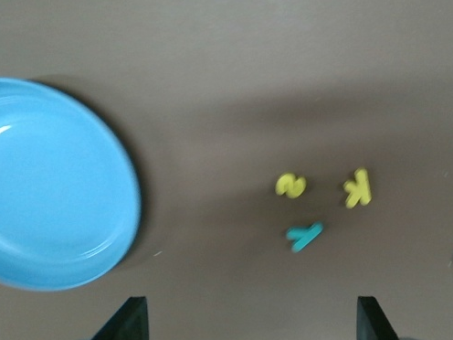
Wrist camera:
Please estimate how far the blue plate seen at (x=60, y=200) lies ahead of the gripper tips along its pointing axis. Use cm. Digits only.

16.3

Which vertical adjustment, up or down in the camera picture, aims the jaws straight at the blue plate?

up

